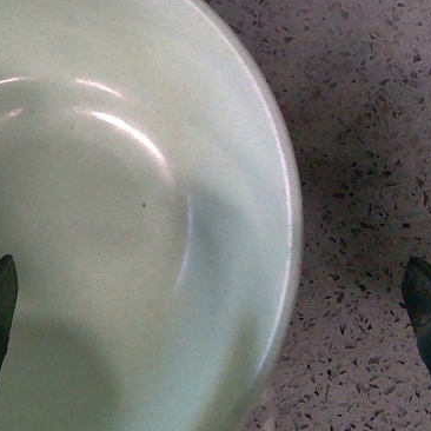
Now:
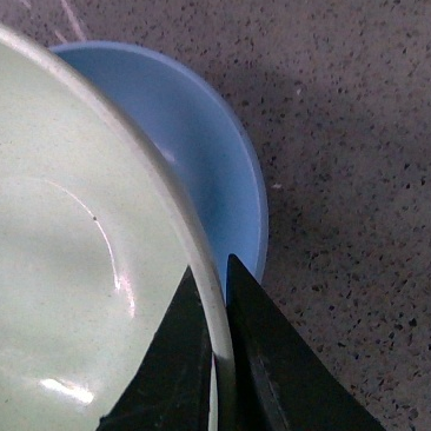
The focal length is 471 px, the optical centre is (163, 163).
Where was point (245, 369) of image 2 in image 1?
on the gripper
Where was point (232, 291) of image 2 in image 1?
on the gripper
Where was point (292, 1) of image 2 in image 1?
out of view
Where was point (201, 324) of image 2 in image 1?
on the gripper
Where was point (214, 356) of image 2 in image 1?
on the gripper
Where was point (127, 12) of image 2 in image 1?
out of view
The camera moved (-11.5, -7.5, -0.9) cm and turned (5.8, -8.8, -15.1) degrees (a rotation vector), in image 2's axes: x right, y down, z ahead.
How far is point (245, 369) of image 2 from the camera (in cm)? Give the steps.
Same point in image 1: it moves with the camera, so can't triangulate
Depth ~ 7.4 cm
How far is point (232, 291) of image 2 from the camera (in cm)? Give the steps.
Same point in image 1: it moves with the camera, so can't triangulate
Depth ~ 8.5 cm
